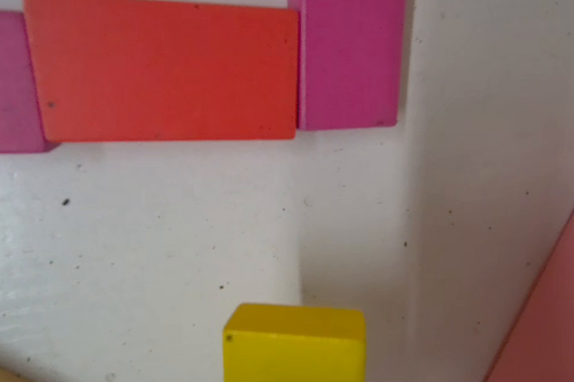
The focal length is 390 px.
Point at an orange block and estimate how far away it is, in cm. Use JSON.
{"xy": [145, 69], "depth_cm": 9.6}
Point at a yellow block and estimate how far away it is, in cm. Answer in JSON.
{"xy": [294, 350], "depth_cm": 8.1}
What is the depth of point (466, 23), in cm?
12.2
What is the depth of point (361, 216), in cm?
13.6
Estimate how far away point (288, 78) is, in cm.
10.3
